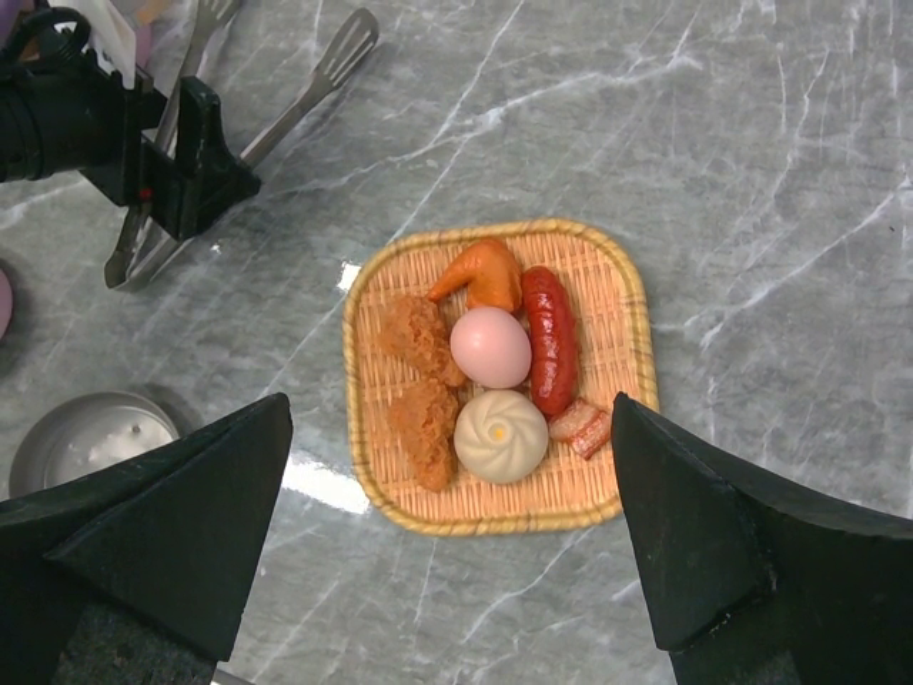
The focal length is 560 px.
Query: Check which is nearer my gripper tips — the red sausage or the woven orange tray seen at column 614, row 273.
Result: The fingertips lie closer to one of the red sausage and the woven orange tray: the red sausage.
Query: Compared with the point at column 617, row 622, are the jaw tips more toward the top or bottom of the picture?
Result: The jaw tips are closer to the top edge than the point at column 617, row 622.
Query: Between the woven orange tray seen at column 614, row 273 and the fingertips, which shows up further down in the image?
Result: In the image, the fingertips appear further down.
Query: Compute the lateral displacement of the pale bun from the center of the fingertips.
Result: Laterally, the pale bun lies away from the gripper tips by 2.4 centimeters to the right.
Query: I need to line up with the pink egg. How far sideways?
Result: Compared with the fingertips, the pink egg sits off to the side by 1.7 centimeters to the right.
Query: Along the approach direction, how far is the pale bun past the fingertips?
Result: The forward distance from the fingertips along the tool axis to the pale bun is 9.1 centimeters.
